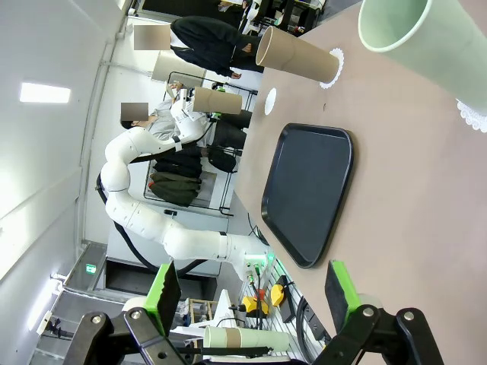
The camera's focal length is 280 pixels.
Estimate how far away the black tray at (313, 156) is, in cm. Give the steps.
Actual span ≈ 26.3 cm
Edges: (287, 251), (322, 127)
Span in the image = √((322 − 287)² + (251 − 127)²) = 129 px
Distance = focal length × actual span ÷ span in the image = 280 × 26.3 ÷ 129 = 57.1 cm
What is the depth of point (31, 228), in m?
2.409
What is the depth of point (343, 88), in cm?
48.6
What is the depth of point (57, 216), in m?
3.040
